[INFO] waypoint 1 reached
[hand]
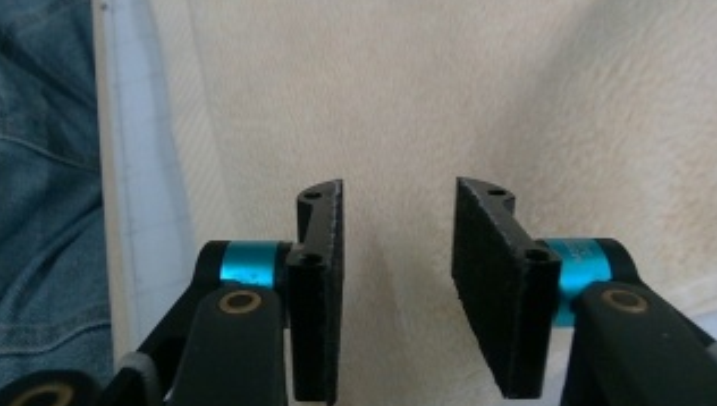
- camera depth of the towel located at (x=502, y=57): 16.6 centimeters.
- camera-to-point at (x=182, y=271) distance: 13.7 centimeters.
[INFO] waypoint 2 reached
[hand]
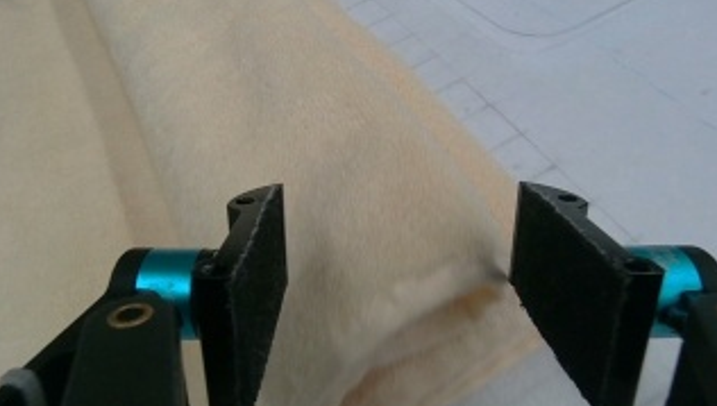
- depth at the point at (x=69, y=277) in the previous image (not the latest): 22.0 centimeters.
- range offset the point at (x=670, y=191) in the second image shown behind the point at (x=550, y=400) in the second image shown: 3.4 centimeters.
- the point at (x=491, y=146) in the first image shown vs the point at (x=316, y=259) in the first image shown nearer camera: The point at (x=316, y=259) in the first image shown.
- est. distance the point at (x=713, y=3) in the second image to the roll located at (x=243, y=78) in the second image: 21.3 centimeters.
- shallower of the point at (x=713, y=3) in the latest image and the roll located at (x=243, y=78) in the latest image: The roll located at (x=243, y=78) in the latest image.
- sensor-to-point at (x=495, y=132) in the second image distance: 20.0 centimeters.
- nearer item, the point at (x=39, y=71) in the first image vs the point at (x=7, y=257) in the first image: The point at (x=7, y=257) in the first image.
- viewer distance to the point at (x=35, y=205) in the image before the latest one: 22.9 centimeters.
